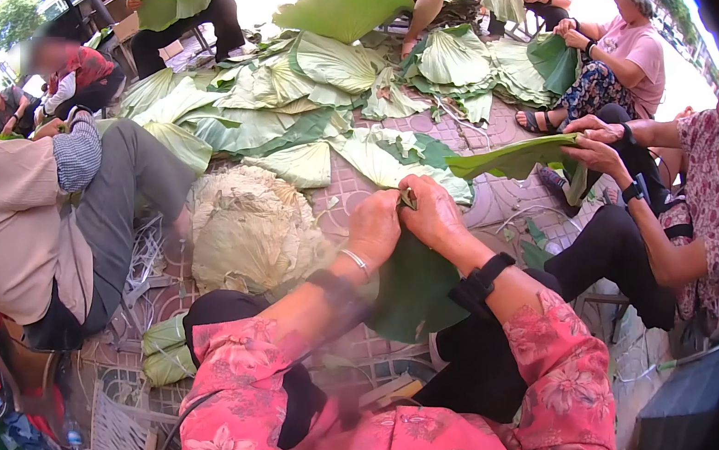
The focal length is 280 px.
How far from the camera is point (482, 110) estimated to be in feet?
3.25

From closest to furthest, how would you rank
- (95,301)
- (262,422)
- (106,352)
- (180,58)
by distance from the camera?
(262,422) → (95,301) → (106,352) → (180,58)

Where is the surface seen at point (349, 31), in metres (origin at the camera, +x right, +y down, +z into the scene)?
(-0.013, -0.834, 1.024)

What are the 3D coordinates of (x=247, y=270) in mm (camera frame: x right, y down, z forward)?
(-297, 123, 713)

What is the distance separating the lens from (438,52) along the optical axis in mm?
1011

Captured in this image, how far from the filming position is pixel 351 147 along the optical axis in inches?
37.36

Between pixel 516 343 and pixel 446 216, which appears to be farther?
pixel 446 216

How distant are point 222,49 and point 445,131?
120.8 cm

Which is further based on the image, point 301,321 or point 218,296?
point 218,296

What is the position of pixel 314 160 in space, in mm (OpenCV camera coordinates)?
(-146, -214, 910)

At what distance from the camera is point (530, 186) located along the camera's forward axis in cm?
86.6

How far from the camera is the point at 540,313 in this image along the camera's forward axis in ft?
0.86

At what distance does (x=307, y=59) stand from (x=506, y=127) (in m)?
0.82

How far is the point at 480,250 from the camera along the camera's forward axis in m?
0.33

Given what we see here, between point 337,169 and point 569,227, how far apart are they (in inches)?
32.98

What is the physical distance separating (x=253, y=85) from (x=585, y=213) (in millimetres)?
1332

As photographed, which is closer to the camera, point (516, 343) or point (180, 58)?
point (516, 343)

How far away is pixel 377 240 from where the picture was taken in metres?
0.35

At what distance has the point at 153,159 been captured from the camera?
0.54 m

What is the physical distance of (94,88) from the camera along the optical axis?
2.834 feet

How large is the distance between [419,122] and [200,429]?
106.4cm

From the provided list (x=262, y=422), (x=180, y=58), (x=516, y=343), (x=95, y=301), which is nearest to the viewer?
(x=262, y=422)

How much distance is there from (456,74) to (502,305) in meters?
1.04
